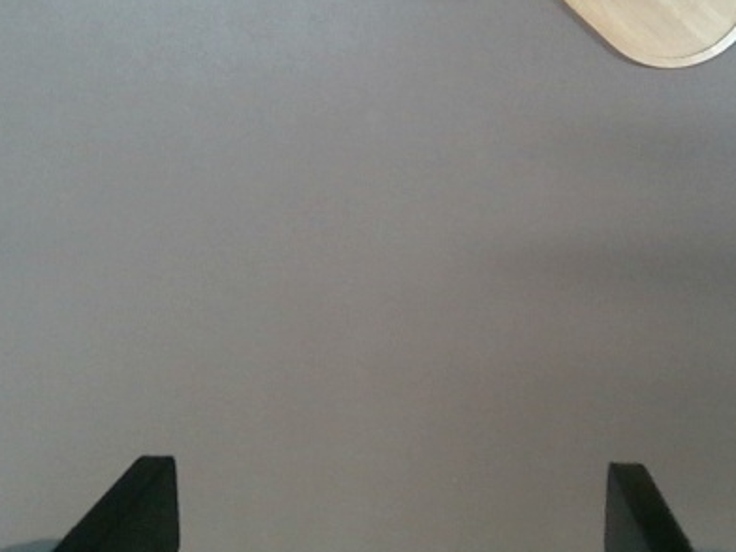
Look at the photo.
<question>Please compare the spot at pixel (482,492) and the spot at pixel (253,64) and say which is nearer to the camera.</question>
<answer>The spot at pixel (253,64).</answer>
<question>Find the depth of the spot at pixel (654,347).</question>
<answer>61.6 cm.</answer>
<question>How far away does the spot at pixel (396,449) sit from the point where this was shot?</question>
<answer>67.1 cm.</answer>
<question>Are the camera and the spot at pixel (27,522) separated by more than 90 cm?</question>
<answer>No.</answer>
